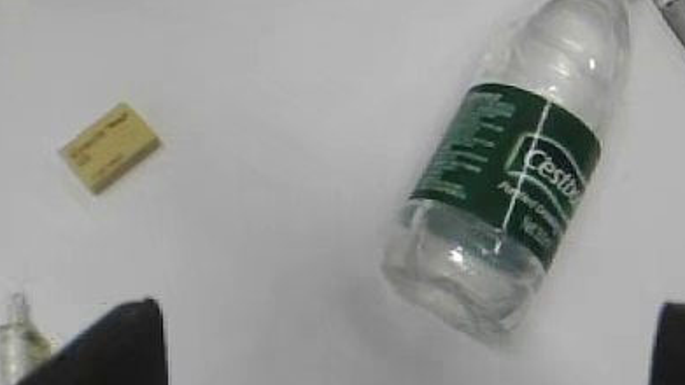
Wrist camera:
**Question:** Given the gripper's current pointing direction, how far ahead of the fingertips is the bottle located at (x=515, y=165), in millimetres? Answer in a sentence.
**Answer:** Depth-wise, along the approach, the bottle located at (x=515, y=165) lies in front of the fingers by 172 millimetres.

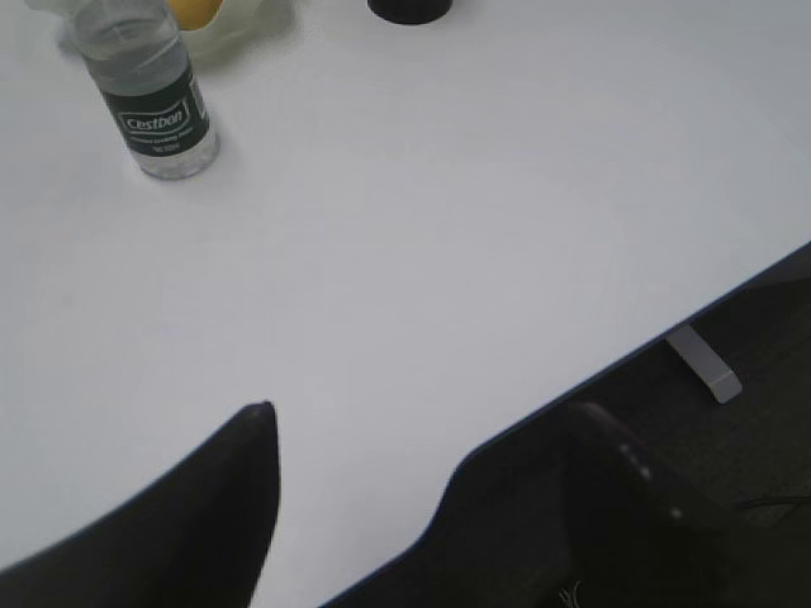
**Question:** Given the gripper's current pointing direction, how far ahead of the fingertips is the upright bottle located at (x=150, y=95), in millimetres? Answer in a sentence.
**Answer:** Depth-wise, along the approach, the upright bottle located at (x=150, y=95) lies in front of the fingers by 282 millimetres.

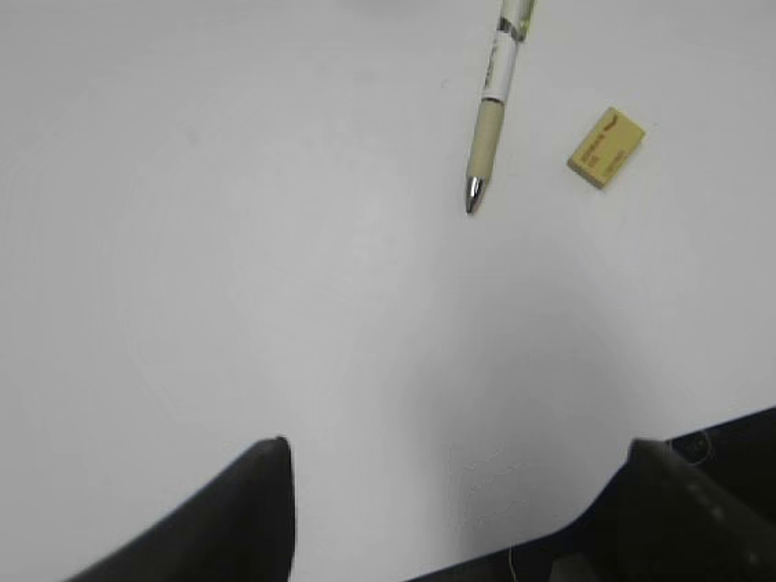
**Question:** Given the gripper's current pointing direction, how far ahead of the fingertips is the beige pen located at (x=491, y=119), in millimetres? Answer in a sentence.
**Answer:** Depth-wise, along the approach, the beige pen located at (x=491, y=119) lies in front of the fingers by 214 millimetres.

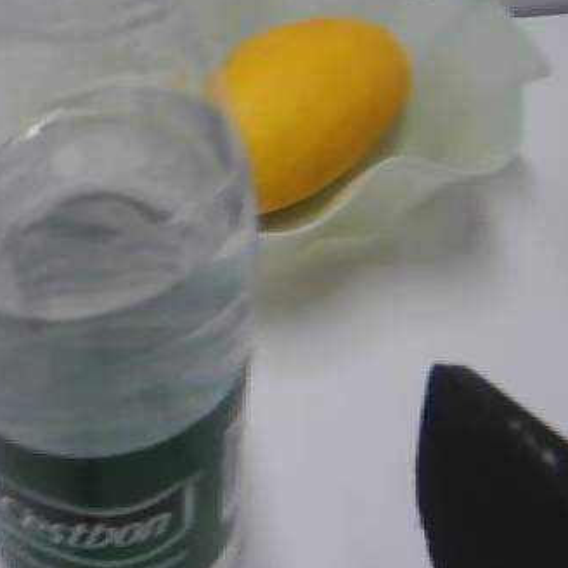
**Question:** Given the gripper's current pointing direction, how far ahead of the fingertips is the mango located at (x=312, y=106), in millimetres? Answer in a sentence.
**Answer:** Depth-wise, along the approach, the mango located at (x=312, y=106) lies in front of the fingers by 230 millimetres.

